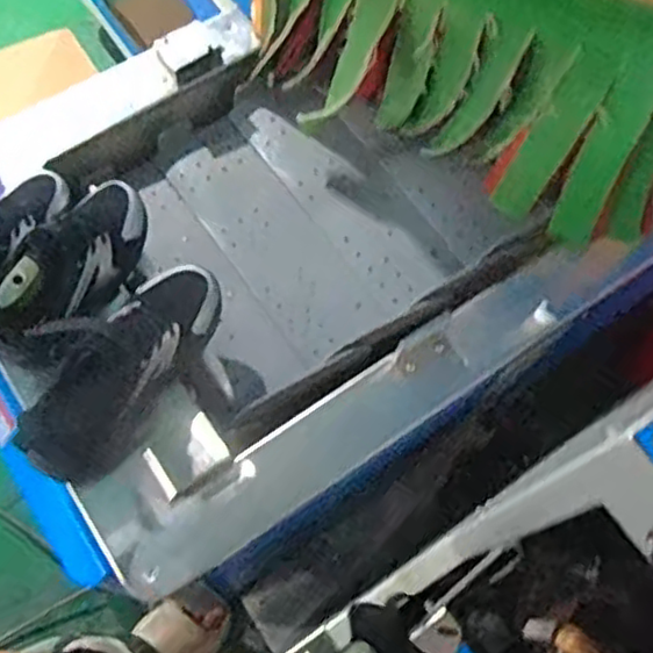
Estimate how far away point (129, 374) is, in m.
0.799
